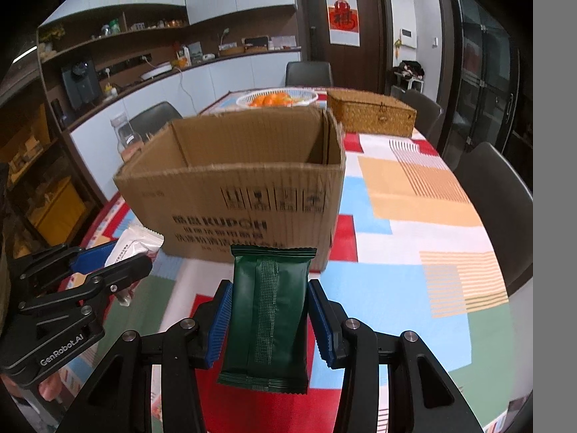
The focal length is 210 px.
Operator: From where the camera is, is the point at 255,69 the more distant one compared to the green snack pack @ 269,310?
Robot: yes
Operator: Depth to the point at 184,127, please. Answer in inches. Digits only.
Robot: 10.3
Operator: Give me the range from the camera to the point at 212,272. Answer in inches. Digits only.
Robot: 10.2
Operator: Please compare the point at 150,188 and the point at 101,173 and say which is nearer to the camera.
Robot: point at 150,188
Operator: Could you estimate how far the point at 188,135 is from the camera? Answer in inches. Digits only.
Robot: 10.7
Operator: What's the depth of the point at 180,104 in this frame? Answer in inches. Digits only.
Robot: 49.2
